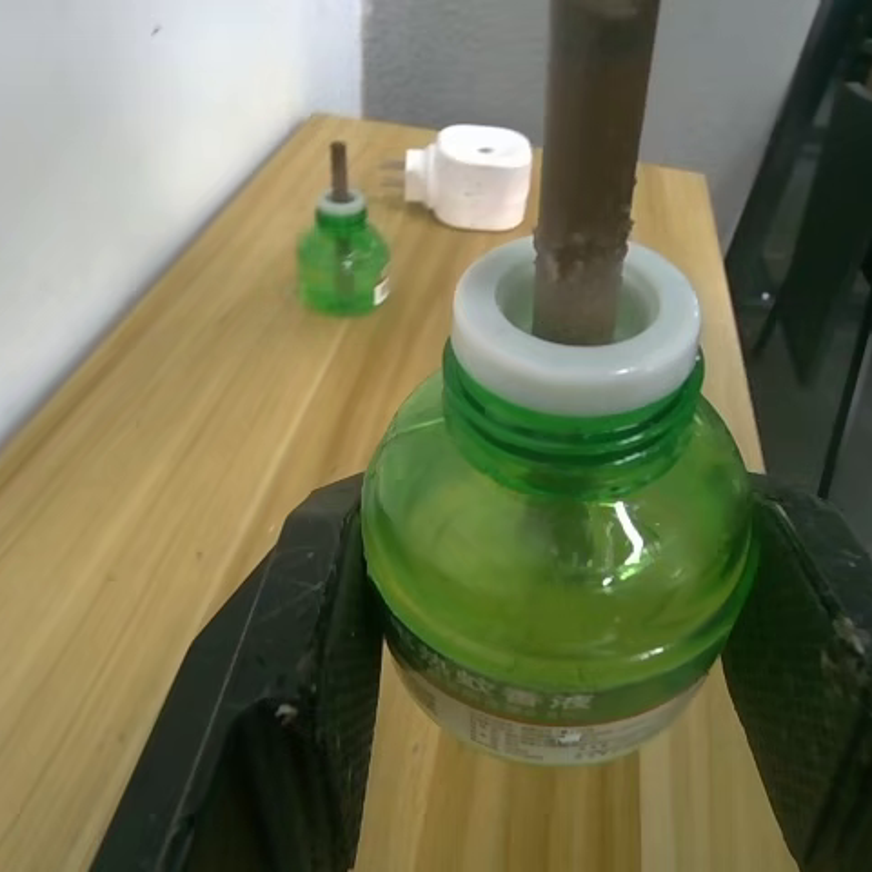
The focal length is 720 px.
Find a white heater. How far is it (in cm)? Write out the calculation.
Position in the image: (475, 177)
Edges: (404, 177), (529, 177)
Apparent size = 529 - 404 = 125 px
Physical size ~ 7.3 cm
Depth = focal length * physical size / apparent size = 720 * 7.3 / 125 = 42.0 cm
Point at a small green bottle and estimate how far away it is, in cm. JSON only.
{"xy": [556, 544], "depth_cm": 6.6}
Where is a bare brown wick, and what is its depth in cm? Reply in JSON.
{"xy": [591, 164], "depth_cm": 5.7}
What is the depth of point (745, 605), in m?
0.081
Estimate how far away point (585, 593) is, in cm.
6.6
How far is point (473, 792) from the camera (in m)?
0.183
